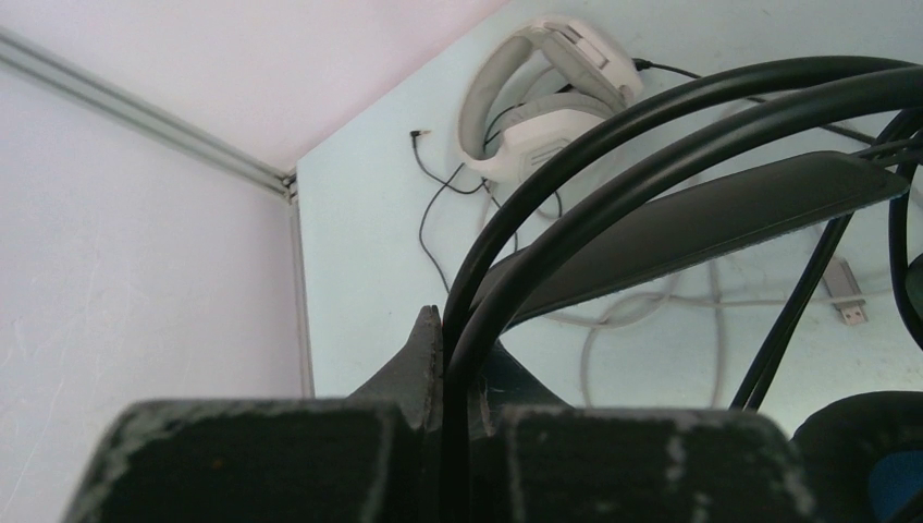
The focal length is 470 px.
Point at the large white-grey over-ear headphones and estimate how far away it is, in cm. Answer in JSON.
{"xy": [552, 119], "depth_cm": 40.7}
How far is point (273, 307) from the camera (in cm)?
70.7
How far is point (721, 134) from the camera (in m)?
0.08
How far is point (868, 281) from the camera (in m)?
0.34
